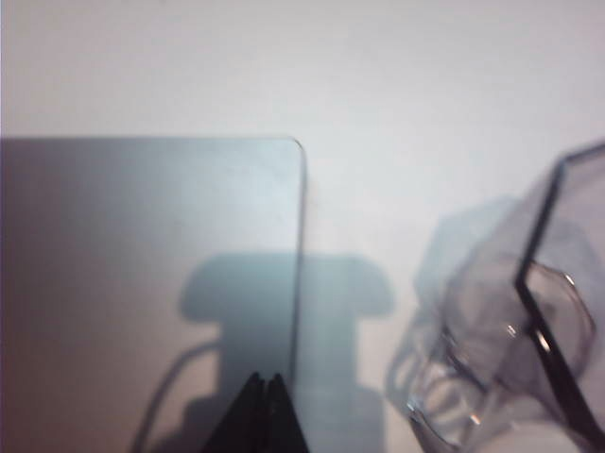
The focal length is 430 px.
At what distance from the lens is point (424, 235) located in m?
0.197

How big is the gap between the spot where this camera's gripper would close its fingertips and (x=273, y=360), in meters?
0.072

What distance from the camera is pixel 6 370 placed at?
0.170m

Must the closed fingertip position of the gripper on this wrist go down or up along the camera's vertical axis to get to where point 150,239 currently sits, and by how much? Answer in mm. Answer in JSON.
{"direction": "up", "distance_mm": 31}

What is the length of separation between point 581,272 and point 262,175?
0.146 m

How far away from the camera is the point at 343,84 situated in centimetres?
22.4

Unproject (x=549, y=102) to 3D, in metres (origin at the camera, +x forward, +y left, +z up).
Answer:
(0.213, -0.119, 0.061)

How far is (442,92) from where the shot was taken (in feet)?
0.716

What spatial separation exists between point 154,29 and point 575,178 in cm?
23.1

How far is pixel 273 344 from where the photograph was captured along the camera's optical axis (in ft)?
0.551

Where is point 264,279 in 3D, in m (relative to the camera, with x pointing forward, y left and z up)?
(0.175, 0.018, -0.022)

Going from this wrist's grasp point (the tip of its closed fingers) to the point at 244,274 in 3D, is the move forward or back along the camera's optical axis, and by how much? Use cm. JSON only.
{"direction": "forward", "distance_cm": 8.1}

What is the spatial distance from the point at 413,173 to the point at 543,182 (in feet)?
0.194

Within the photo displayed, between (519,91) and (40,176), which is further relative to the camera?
(519,91)

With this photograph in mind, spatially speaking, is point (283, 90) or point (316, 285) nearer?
point (316, 285)

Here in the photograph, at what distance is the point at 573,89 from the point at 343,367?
0.578 ft

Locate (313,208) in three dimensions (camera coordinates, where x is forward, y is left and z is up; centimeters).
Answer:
(20.4, -0.3, 0.8)

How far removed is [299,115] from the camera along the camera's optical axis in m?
0.220

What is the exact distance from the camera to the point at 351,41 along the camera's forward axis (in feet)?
0.758

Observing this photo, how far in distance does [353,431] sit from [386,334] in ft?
0.135

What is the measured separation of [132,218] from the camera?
7.31 inches

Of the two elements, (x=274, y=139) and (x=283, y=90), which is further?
(x=283, y=90)

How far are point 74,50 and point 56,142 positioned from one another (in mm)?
75

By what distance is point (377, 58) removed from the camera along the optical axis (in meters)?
0.227

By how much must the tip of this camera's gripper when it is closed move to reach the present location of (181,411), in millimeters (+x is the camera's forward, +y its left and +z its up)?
(67, 39, -33)
